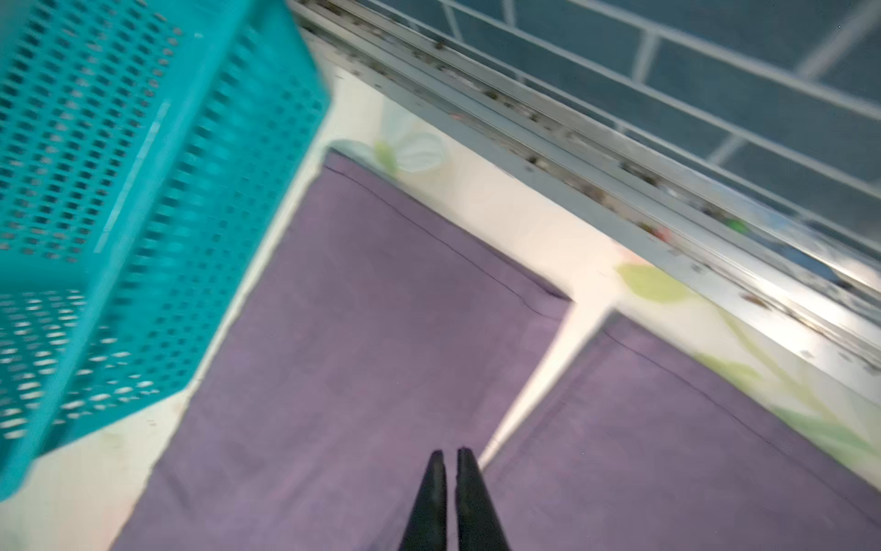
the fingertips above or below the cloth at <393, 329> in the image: below
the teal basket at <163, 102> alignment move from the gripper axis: 29.0 cm to the left, 10.3 cm up
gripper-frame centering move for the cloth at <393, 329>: 3.7 cm to the left, 4.3 cm down
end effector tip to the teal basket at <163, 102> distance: 43.7 cm
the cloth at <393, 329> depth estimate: 22.9 cm
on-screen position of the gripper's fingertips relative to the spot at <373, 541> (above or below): above
